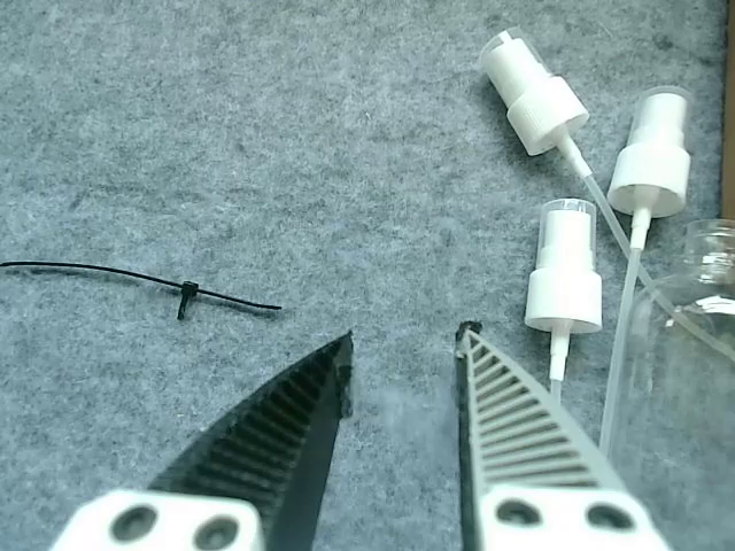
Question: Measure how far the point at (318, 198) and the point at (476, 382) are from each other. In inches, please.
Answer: 4.1

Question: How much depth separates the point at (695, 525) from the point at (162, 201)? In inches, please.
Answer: 1.7

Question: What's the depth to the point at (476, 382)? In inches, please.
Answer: 4.6

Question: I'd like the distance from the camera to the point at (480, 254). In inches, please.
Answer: 7.2

